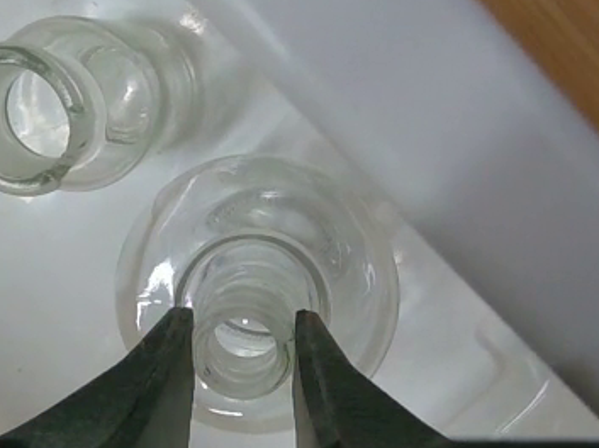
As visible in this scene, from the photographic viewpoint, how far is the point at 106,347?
0.254 metres

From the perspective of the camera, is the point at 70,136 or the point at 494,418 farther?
the point at 494,418

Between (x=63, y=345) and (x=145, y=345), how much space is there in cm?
15.7

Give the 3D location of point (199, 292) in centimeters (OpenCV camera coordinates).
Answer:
(-2.5, 1.7, 16.5)

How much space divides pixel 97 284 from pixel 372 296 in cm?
11.8

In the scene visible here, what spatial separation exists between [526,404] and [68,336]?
0.176 m

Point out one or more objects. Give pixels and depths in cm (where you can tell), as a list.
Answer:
- small clear round-bodied glass flask (270, 214)
- white plastic tub (482, 218): 4.8 cm

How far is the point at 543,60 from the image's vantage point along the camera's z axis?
0.695 feet

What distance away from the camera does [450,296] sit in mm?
236

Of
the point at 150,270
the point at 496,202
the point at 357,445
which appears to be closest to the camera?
the point at 496,202

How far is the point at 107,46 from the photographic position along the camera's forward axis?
21.5 cm

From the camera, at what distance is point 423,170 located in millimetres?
47

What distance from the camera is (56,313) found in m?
0.251

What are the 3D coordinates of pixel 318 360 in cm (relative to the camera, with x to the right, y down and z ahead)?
(0.3, 2.2, 10.8)

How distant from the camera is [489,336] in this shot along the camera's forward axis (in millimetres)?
239

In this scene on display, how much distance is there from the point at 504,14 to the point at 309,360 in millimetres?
148

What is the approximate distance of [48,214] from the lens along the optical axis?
0.240 m

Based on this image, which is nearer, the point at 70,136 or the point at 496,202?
the point at 496,202
